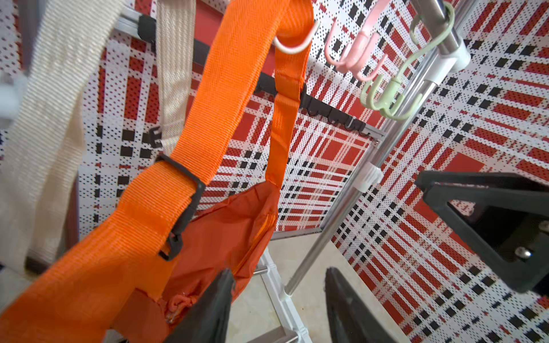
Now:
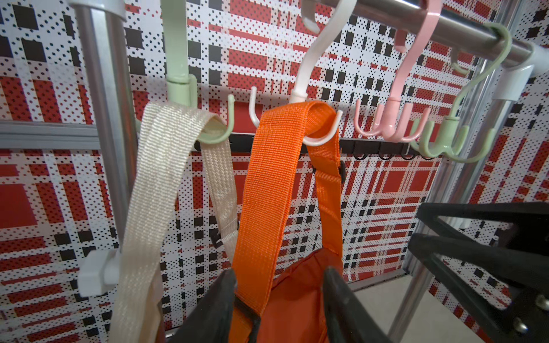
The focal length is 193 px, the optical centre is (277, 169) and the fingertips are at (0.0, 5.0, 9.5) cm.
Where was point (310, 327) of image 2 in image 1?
[239, 246]
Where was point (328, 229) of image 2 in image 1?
[274, 160]
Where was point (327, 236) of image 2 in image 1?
[272, 167]
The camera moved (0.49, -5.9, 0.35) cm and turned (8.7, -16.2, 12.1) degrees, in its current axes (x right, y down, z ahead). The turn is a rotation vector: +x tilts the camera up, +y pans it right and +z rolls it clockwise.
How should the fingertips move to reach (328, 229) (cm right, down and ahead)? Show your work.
In image 1: (274, 160)
Lens distortion: small, but non-square pixels can throw off triangulation
Estimated depth ≈ 27.8 cm
Right of the camera ≈ 7.4 cm
Down from the camera ≈ 8.1 cm
Offset = (right, down, depth) − fingertips = (7.4, 8.1, 27.8) − (0.0, 5.0, 9.5) = (7.4, 3.1, 18.3) cm
Between the fingers? no
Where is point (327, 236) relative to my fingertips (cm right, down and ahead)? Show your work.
In image 1: (272, 167)
Lens distortion: small, but non-square pixels can throw off triangulation
Estimated depth ≈ 28.8 cm
Right of the camera ≈ 7.5 cm
Down from the camera ≈ 9.3 cm
Offset = (right, down, depth) − fingertips = (7.5, 9.3, 28.8) − (0.0, 5.0, 9.5) = (7.5, 4.3, 19.3) cm
Between the fingers? no
